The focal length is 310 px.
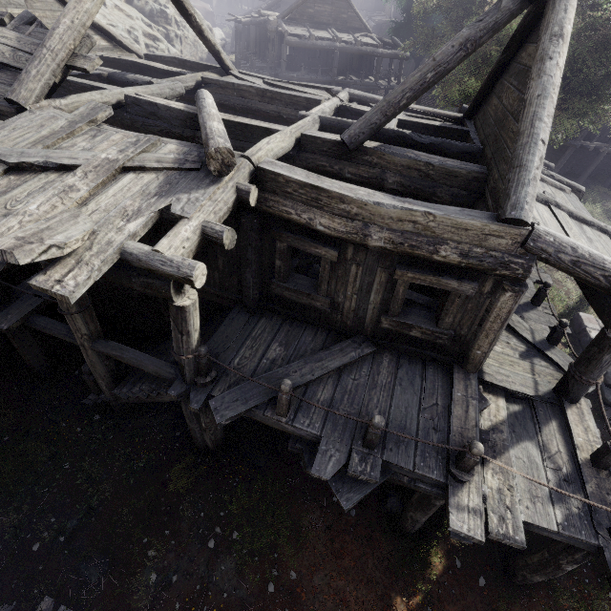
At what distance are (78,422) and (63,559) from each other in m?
2.71

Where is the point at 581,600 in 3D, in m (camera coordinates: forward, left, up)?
(6.18, -5.59, -5.98)

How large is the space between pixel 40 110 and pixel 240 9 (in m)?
76.4

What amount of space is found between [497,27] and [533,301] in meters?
6.32

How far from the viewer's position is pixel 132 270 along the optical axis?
4273mm

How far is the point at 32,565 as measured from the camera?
18.2 ft

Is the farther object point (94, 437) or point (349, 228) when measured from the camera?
point (94, 437)

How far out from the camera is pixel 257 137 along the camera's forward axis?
722cm

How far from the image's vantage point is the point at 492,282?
504 cm

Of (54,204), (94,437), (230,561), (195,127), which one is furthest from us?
(195,127)

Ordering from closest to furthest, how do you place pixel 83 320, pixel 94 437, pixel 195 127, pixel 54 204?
pixel 54 204, pixel 83 320, pixel 94 437, pixel 195 127

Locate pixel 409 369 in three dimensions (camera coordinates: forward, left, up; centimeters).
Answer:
(626, -212, -132)

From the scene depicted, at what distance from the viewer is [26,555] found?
5617 millimetres

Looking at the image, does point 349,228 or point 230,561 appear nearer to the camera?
point 349,228

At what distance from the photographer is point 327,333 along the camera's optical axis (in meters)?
6.73

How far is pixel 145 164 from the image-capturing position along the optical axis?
4812 mm

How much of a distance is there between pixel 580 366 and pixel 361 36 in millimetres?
32968

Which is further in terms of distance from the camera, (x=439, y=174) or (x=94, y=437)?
(x=94, y=437)

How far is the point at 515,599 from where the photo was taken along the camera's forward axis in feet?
19.9

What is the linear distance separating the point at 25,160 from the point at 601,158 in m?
33.0

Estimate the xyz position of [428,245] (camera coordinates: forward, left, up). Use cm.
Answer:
(492, -197, 96)

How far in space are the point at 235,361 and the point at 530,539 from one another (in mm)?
7671

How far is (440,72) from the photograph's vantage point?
5.98 meters
